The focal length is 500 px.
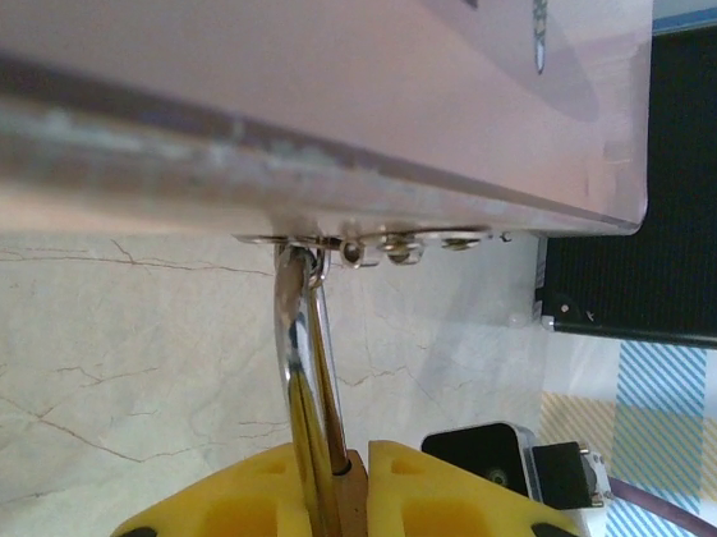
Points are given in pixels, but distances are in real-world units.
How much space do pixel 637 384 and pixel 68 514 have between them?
653 mm

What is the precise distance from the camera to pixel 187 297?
13.5 cm

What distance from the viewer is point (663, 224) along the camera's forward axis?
0.472 m

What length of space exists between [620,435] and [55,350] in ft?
2.159

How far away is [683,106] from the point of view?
0.477 m

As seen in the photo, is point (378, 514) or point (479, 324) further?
point (479, 324)

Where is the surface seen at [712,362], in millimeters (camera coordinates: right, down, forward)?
(407, 108, 586)

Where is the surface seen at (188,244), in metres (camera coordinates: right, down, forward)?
(-0.046, -0.006, 0.135)

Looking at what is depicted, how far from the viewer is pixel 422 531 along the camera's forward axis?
64 mm

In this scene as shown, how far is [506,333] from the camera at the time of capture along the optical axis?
1.430 ft

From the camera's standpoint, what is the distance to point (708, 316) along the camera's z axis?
445 mm

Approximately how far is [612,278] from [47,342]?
493mm

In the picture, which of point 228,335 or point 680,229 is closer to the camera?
point 228,335

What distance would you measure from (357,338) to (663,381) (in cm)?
54.1

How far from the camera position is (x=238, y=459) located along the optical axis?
6.12 inches

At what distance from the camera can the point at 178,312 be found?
0.435 ft

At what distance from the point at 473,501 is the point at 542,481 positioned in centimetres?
13.9

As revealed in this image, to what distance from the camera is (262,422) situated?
6.48 inches

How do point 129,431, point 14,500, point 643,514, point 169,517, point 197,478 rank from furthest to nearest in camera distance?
1. point 643,514
2. point 197,478
3. point 129,431
4. point 14,500
5. point 169,517

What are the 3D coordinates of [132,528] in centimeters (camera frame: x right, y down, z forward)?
(-2.8, 3.2, 6.0)

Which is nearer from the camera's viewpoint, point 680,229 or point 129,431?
point 129,431

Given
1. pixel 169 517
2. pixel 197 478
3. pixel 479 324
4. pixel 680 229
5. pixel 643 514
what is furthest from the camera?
pixel 643 514

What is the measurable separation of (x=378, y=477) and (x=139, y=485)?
0.267 ft
